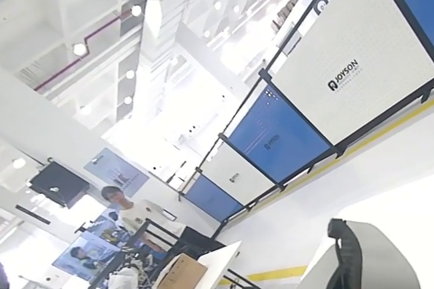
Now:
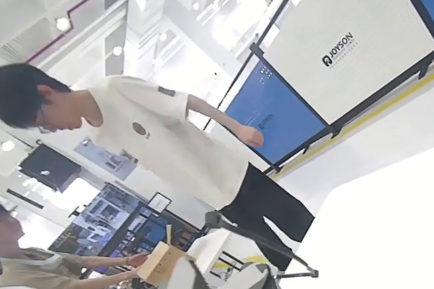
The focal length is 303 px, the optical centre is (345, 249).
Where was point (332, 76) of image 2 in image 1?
[337, 99]
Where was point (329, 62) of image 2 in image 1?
[334, 86]
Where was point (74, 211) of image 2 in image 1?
[80, 227]
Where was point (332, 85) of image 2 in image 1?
[337, 108]
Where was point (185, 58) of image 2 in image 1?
[194, 81]
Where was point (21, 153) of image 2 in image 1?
[32, 170]
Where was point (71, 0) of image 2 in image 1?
[88, 28]
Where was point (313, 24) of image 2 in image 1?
[319, 51]
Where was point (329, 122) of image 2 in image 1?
[333, 143]
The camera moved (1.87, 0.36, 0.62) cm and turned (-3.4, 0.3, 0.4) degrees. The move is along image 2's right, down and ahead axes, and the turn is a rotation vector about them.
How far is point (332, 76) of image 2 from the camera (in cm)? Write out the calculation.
Same point in image 1: (337, 99)
Lens distortion: small
With the camera's turn undone = (337, 99) rotated by (3.4, -0.3, -0.4) degrees = (334, 76)
Parallax in x = 334 - 332 = 2 px, too small to triangulate
Depth by eye ≈ 267.9 cm
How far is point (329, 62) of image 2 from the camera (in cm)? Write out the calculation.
Same point in image 1: (334, 86)
Lens distortion: small
With the camera's turn undone = (334, 86) rotated by (3.4, -0.3, -0.4) degrees = (331, 62)
Parallax in x = 331 - 329 = 2 px, too small to triangulate
Depth by eye ≈ 258.1 cm
